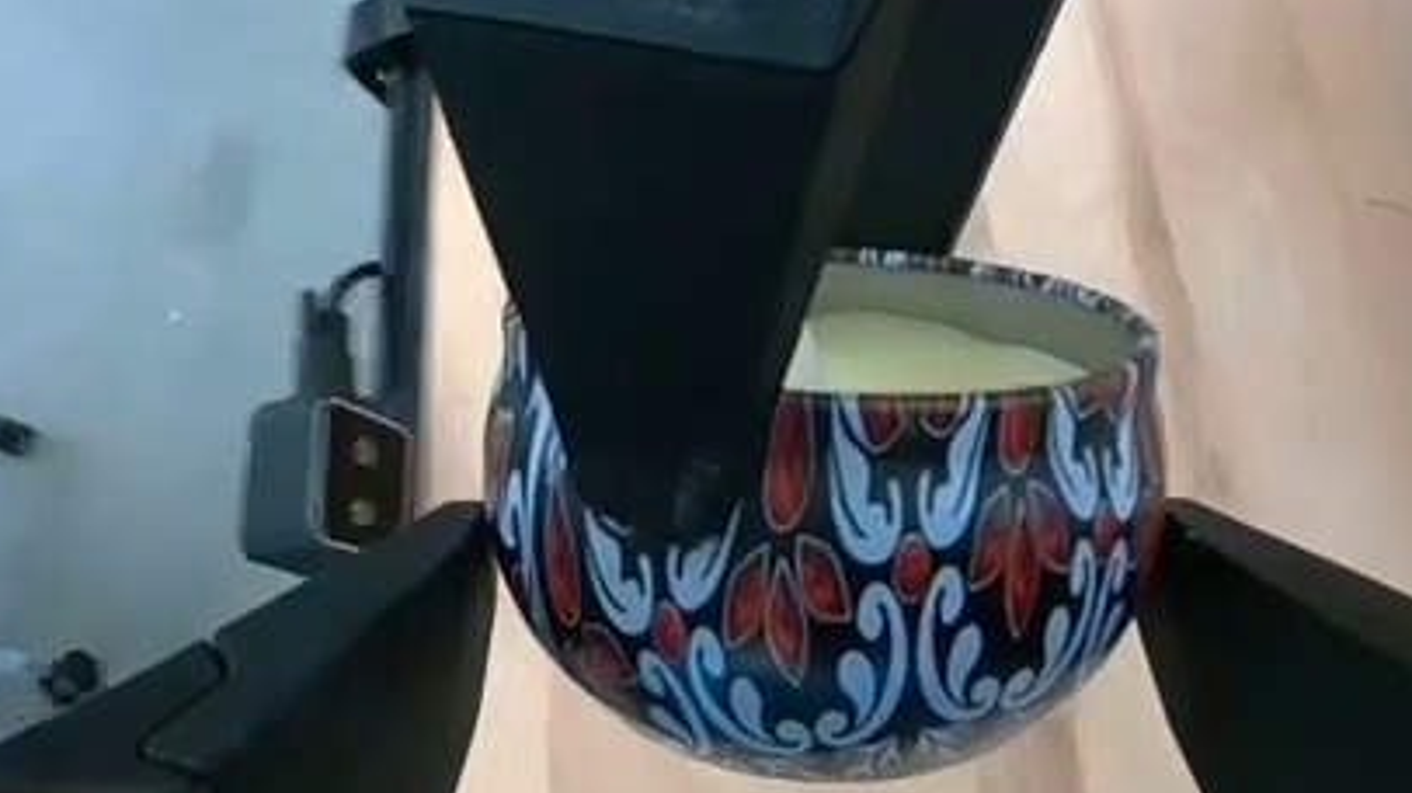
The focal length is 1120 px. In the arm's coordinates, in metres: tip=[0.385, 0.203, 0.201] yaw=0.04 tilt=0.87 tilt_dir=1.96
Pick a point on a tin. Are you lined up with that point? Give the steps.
Tin: at (933, 586)
Where the gripper would land if it went straight down: (806, 541)
Error right in the image: about 0.016 m
Error up in the image: about -0.011 m
Image right, in the arm's axes = (cos(yaw), sin(yaw)) = (cos(0.04), sin(0.04)) = (0.999, 0.040)
Image up, in the arm's axes = (-sin(yaw), cos(yaw)) = (-0.040, 0.999)
Move = error right * image right + error up * image up = 0.016 * (0.999, 0.040) + (-0.011) * (-0.040, 0.999) = (0.016, -0.010) m
Goal = tip + move = (0.385, 0.203) + (0.016, -0.010) = (0.401, 0.193) m
Length of the move = sqrt(0.016^2 + (-0.010)^2) = 0.019 m
Lined up (within 0.02 m)? 0.019 < 0.02, so yes
